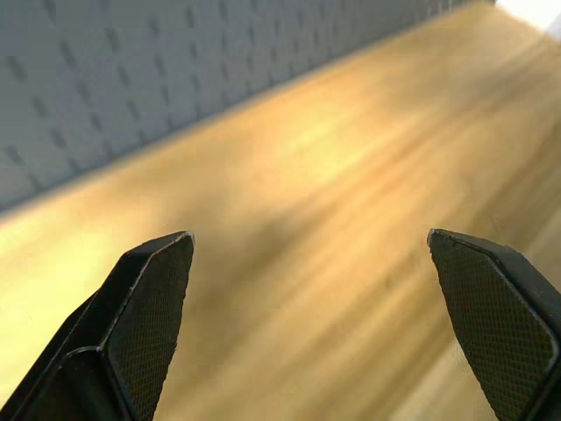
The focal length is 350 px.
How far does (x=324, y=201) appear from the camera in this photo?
0.27 metres

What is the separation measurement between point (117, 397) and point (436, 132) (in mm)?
344

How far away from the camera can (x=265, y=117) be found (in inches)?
12.13

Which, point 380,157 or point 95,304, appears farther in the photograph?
point 380,157

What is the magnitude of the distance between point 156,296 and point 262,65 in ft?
0.97

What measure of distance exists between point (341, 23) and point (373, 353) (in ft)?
1.05

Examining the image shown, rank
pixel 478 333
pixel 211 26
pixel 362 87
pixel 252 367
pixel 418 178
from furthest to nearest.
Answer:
pixel 362 87 > pixel 418 178 > pixel 211 26 > pixel 252 367 > pixel 478 333

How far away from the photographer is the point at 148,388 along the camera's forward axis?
6.9 centimetres

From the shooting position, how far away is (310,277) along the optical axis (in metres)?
0.24

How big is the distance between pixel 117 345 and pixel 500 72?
49.3 cm

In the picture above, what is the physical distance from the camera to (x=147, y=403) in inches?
2.70

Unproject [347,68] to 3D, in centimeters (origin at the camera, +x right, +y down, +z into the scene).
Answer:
(7.2, -15.2, 36.3)

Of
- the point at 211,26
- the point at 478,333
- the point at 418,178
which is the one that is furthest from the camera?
the point at 418,178

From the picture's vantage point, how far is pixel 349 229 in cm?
26.3

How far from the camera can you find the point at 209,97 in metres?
0.31

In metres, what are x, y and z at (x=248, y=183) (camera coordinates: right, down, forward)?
(-0.025, -0.022, 0.269)

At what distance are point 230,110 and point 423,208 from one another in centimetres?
18.8

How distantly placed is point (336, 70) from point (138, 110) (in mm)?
203

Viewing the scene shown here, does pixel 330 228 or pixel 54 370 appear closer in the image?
pixel 54 370

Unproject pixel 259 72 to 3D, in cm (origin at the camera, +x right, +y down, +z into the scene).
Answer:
(-1.9, -13.4, 32.9)

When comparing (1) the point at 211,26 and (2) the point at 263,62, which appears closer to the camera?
(1) the point at 211,26

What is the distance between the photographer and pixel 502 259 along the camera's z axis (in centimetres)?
7.3

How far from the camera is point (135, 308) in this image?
6.6 cm
